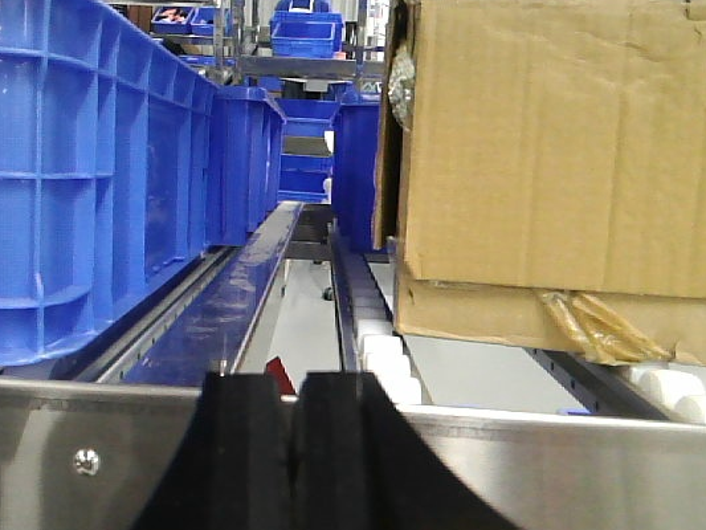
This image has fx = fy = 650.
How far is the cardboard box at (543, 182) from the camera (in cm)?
36.1
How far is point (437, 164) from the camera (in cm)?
36.9
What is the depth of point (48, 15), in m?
0.265
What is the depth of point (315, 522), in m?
0.080
